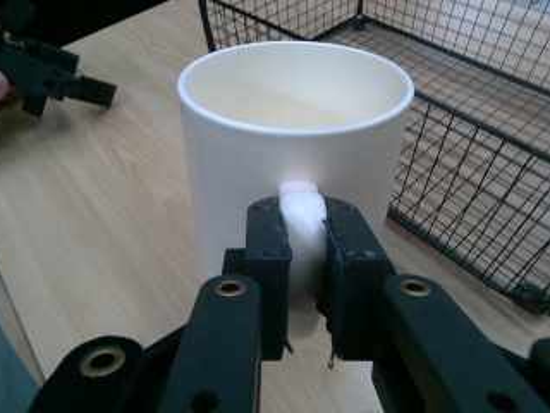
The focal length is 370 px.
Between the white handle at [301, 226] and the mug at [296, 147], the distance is 2.0 centimetres.
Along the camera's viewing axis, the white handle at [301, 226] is 8.5 centimetres out.
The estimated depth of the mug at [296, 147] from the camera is 9.1 centimetres.
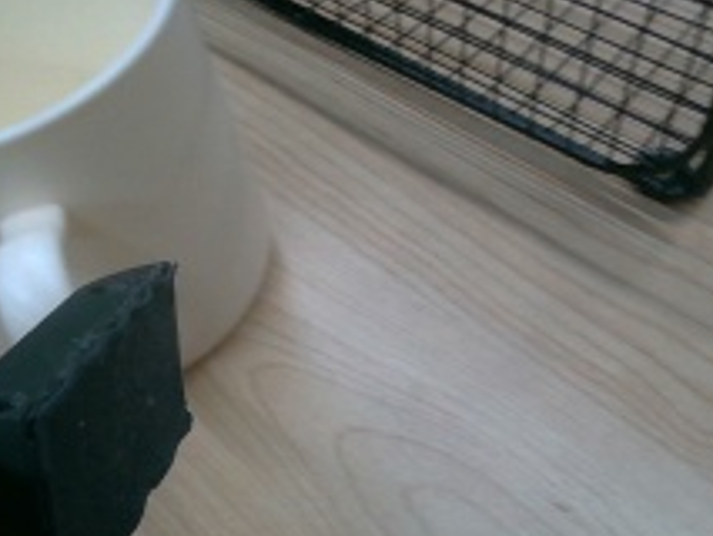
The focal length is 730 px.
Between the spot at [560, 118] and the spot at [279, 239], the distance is 9.8 centimetres.
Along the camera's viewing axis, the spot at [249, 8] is 28.5 centimetres out.
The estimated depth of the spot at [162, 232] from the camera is 15.6 centimetres.
